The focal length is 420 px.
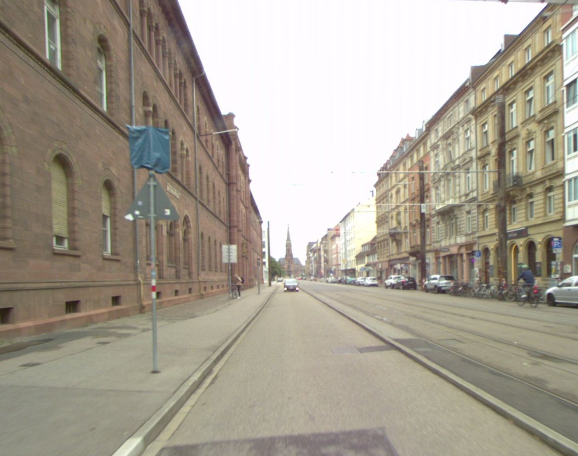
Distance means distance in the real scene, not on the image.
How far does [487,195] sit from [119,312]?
30.8 m

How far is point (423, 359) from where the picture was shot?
729cm

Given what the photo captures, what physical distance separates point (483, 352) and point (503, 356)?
472 millimetres

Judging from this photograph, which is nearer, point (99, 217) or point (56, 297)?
point (56, 297)

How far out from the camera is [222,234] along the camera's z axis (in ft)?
140

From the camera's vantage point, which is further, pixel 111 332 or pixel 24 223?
pixel 111 332

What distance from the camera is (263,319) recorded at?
17504 mm

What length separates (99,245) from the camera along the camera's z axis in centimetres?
1488

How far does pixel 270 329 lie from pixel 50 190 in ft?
24.9

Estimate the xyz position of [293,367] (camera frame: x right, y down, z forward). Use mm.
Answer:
(115, 2662, 7700)

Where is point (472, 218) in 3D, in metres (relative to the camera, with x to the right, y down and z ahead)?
(16.95, -0.78, 37.54)

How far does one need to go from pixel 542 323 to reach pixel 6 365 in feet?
44.2

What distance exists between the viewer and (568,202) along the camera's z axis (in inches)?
933

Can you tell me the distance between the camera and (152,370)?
7.40 metres

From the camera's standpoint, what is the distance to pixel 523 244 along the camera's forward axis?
29.1m

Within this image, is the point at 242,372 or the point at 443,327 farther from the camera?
the point at 443,327

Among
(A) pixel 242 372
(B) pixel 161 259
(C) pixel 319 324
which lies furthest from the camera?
(B) pixel 161 259

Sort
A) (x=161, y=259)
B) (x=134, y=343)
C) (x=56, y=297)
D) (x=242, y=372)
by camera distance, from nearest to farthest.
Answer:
(x=242, y=372), (x=134, y=343), (x=56, y=297), (x=161, y=259)

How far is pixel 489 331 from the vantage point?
1064cm

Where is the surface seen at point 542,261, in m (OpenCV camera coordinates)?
(17.01, 2.21, 26.64)

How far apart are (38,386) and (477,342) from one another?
841 cm

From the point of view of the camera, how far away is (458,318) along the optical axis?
46.8 ft

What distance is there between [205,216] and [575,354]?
97.7 ft
